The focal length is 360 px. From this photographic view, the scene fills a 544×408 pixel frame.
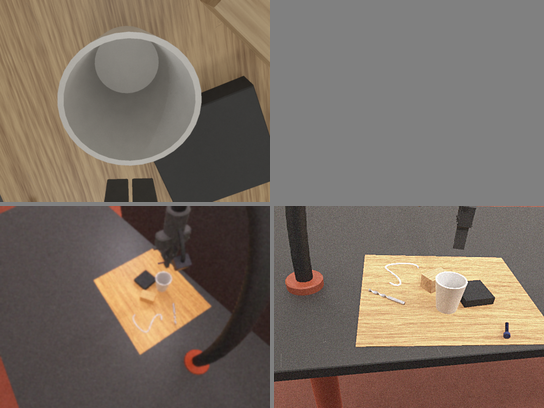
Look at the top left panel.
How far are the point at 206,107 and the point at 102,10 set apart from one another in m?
0.10

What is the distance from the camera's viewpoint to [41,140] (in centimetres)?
27.1

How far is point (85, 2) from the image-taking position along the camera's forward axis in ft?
0.77

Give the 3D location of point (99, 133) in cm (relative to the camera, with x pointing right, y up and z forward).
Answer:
(-2.0, -1.9, 20.2)

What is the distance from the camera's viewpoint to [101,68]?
24.7 cm

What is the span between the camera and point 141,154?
0.636ft

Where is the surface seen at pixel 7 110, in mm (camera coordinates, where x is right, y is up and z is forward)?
(-94, -7, 261)

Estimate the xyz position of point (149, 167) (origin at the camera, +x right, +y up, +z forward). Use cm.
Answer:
(1.1, -5.3, 28.3)

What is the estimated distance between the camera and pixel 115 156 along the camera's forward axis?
191 mm

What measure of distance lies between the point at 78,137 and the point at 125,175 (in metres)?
0.11

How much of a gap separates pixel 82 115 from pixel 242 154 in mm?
124

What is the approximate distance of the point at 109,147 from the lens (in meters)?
0.20

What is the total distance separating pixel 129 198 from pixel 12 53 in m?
0.15

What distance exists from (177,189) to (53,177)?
0.10 m

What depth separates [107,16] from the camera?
23.8cm

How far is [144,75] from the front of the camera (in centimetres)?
25.1

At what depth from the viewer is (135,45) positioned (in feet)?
0.80
